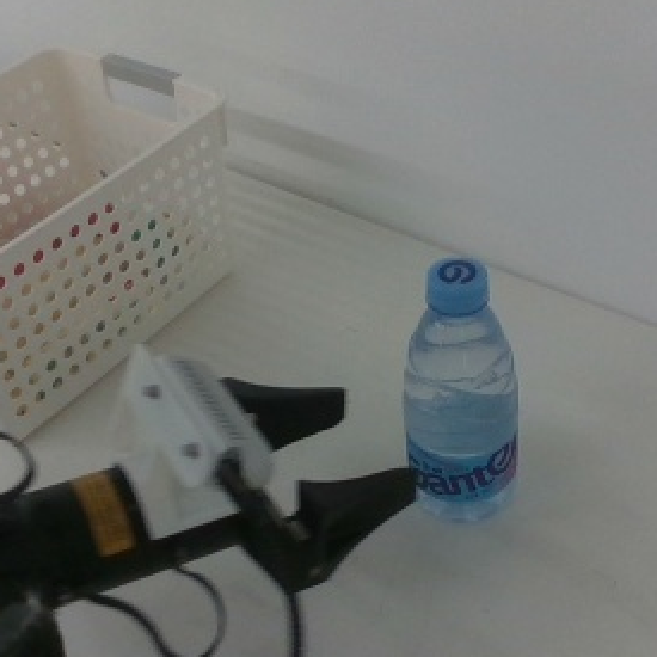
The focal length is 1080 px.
Q: Would the gripper, opening to 9 centimeters, be too small for the bottle? Reply YES or NO.
A: NO.
Q: Looking through the camera, how would the bottle at (x=462, y=373) have to move, left/right, up/down and forward/back, to end up at the blue cap at (x=457, y=278)? A rough figure will do.
A: Left: 1 centimeter; up: 5 centimeters; back: 3 centimeters.
